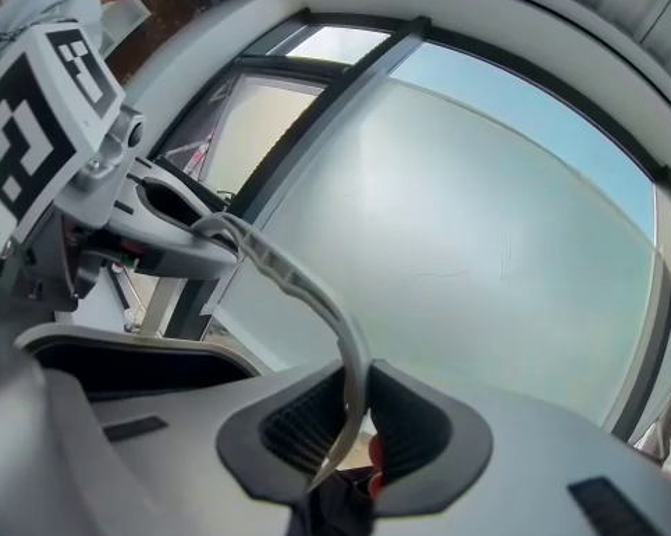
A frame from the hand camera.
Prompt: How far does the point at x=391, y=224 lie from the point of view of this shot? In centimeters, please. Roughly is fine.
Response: 64 cm

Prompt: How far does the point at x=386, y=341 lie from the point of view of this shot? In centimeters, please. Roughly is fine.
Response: 59 cm

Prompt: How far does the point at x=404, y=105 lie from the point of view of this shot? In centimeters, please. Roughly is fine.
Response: 70 cm

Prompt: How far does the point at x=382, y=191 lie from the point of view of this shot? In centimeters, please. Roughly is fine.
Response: 67 cm

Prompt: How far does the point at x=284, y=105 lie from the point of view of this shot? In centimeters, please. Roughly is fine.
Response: 93 cm

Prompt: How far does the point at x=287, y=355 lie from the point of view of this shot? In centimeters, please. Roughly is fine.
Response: 67 cm

